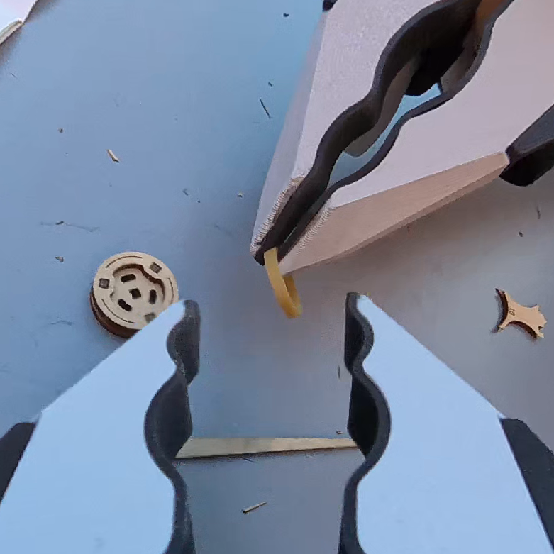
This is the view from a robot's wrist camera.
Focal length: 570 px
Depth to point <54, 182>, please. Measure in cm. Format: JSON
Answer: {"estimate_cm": 19}
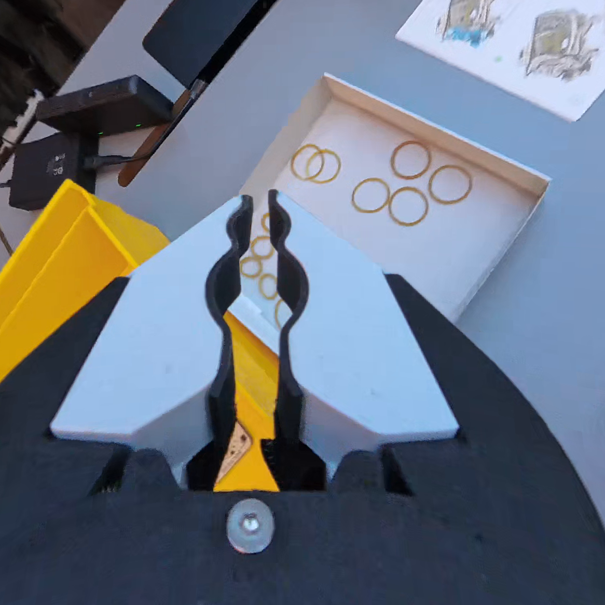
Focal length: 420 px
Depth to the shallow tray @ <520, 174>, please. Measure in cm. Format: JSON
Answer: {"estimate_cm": 26}
